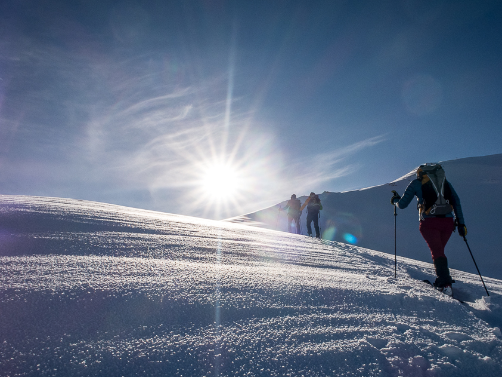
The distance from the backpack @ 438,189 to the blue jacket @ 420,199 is 0.3 metres.
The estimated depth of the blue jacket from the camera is 4.2 metres.
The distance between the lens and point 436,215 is 4.0 metres.
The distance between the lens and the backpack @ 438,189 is 4.0 metres.
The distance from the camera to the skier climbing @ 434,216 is 4.0 metres.
